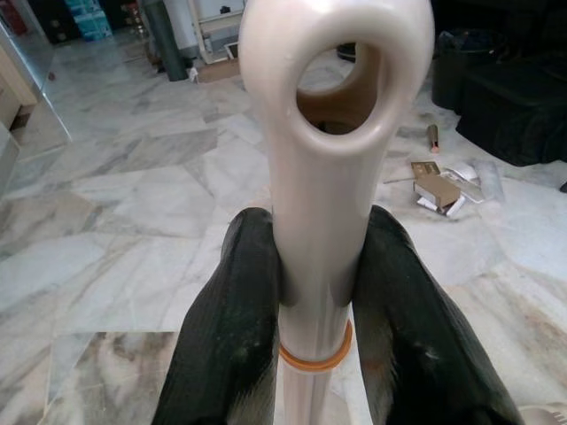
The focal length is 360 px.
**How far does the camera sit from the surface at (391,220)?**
9.2 cm from the camera.

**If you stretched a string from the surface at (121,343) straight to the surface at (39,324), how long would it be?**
Roughly 28.9 cm.

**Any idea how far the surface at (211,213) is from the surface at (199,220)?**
4.6 cm

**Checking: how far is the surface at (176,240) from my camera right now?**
121.8 cm from the camera.

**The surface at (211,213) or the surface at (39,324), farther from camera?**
The surface at (211,213) is the farther one.

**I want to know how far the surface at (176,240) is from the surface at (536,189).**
That's roughly 119.8 cm.

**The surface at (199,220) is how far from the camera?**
About 128.1 cm.

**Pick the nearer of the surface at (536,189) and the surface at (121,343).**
The surface at (121,343) is the nearer one.

